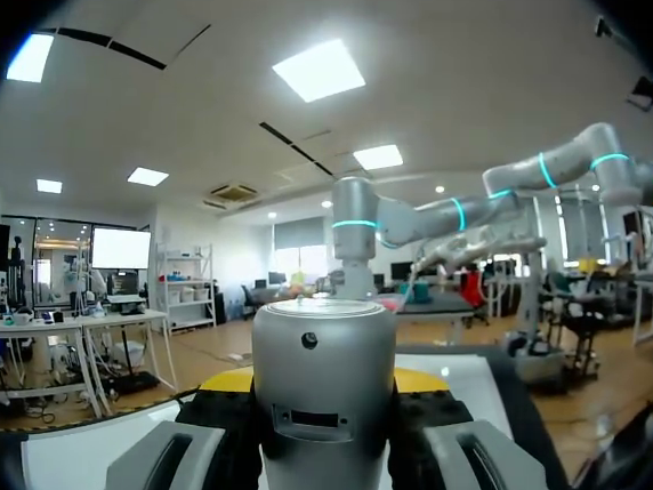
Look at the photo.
For my depth test, please say which of the probe located at [323, 370] and the surface at [232, 144] is the farther object. Answer: the surface at [232, 144]
For my depth test, please say which of the surface at [491, 105] and the surface at [153, 303] is the farther object. Answer: the surface at [153, 303]
For my depth test, please say which of the surface at [517, 390] and the surface at [397, 211] is the farther object. Answer: the surface at [397, 211]
